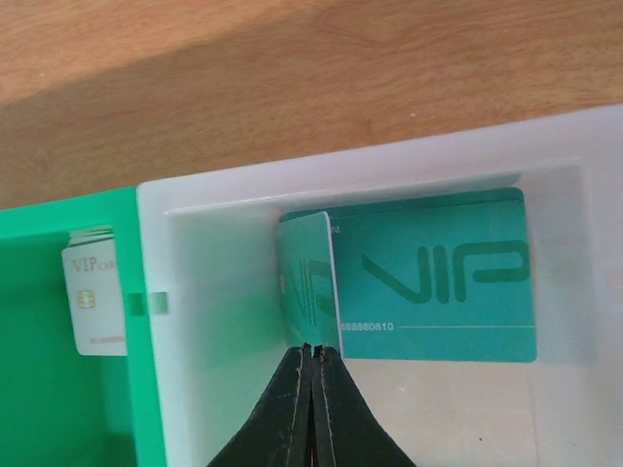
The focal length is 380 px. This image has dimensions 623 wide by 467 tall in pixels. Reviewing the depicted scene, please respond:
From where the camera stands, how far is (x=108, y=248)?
183mm

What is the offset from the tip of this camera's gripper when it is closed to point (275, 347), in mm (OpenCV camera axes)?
(-14, 13, 56)

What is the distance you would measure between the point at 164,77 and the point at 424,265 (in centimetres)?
16.1

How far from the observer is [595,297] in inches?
2.98

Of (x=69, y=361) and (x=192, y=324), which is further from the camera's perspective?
(x=69, y=361)

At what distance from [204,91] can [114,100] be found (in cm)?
5.9

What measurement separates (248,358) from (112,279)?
0.091m

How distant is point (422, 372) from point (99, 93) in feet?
0.724

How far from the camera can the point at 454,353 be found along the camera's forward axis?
0.426 ft

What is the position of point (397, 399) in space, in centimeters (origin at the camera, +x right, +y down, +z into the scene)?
(3.8, 7.3, 16.4)

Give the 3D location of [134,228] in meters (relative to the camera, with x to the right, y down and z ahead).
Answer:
(-0.051, -0.001, 0.111)

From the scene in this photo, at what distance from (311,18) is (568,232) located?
13.9cm

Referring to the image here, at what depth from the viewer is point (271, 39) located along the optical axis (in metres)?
0.178

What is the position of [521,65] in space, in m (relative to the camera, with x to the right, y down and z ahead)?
(0.081, -0.063, 0.145)

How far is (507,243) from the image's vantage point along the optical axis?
0.400 ft

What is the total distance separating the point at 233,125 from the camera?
0.186m

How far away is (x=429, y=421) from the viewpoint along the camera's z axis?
16.0cm

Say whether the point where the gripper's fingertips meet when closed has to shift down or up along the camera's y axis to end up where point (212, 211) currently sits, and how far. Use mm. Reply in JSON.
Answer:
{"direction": "up", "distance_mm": 39}

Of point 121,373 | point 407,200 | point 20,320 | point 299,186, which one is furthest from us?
point 121,373

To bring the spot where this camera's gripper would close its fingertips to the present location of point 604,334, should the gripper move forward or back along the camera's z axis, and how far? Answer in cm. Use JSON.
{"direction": "back", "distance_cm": 2.0}

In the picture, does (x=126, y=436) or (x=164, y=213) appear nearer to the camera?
(x=164, y=213)

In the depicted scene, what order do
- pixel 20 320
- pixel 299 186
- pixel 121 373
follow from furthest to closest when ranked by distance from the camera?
1. pixel 121 373
2. pixel 20 320
3. pixel 299 186

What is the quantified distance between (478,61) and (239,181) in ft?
0.369

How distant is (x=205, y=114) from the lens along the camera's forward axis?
0.626ft

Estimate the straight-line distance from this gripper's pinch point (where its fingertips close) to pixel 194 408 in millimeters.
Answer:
40

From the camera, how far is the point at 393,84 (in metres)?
0.161

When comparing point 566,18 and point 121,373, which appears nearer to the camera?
point 566,18
